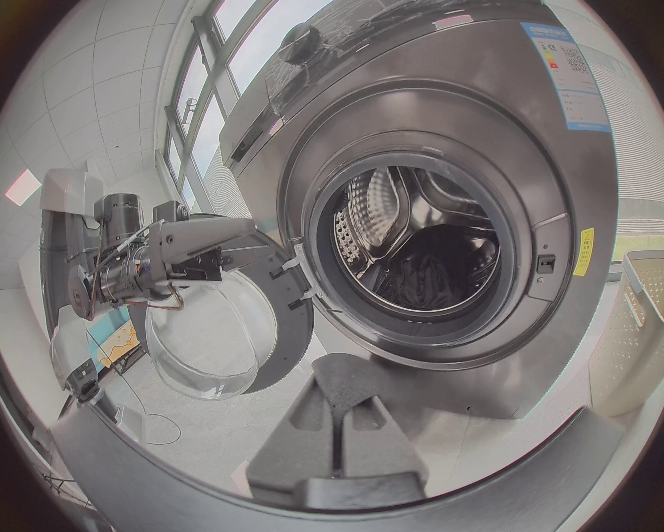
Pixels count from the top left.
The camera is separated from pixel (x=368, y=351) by 38 cm.
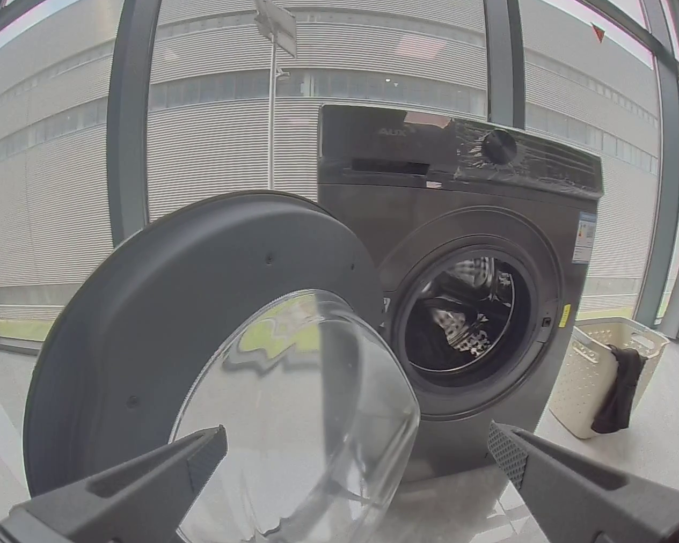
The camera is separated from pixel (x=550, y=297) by 50 cm.
